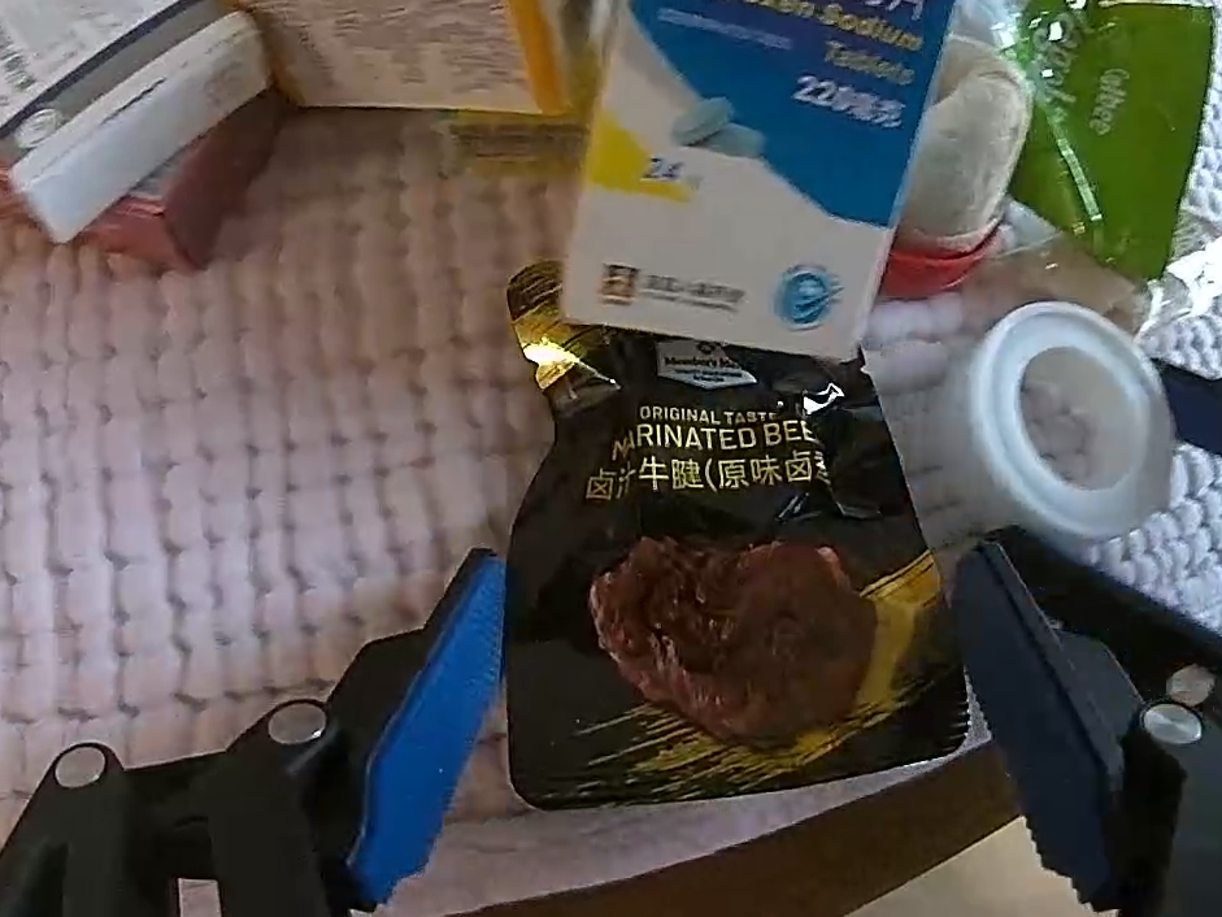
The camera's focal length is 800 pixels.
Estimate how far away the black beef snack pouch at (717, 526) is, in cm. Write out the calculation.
True span ≈ 6.2 cm
Endpoints: (511, 537), (914, 517)
Span in the image = sqrt((914 - 511)^2 + (537 - 517)^2) = 403 px
Distance from the camera = focal length * true span / span in the image = 800 * 6.2 / 403 = 12.3 cm
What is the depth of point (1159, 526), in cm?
15.8
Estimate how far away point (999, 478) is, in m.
0.13
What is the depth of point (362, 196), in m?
0.14
